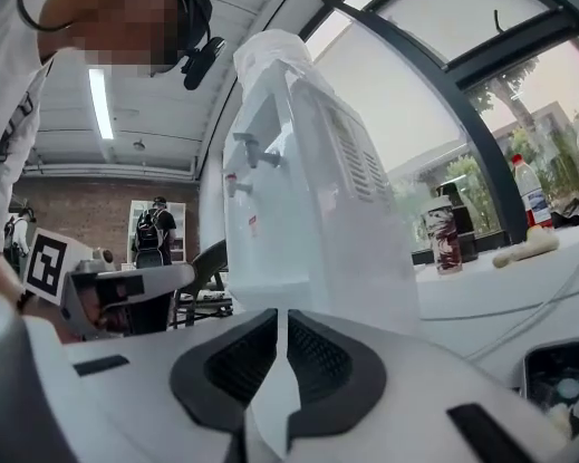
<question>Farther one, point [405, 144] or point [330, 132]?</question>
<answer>point [405, 144]</answer>
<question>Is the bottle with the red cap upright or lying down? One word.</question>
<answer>Upright</answer>
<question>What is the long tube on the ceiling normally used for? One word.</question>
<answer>Lighting</answer>
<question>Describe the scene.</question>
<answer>A gripper is in front of a white water dispenser in a room with a brick wall and large windows. Bottles stand on a ledge by the windows, and people are in the background. Someone is also close to the camera on the left.</answer>
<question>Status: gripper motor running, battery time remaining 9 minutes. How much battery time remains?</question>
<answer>The battery has 9 minutes remaining.</answer>
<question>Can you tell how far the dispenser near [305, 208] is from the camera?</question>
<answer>0.6 ft</answer>
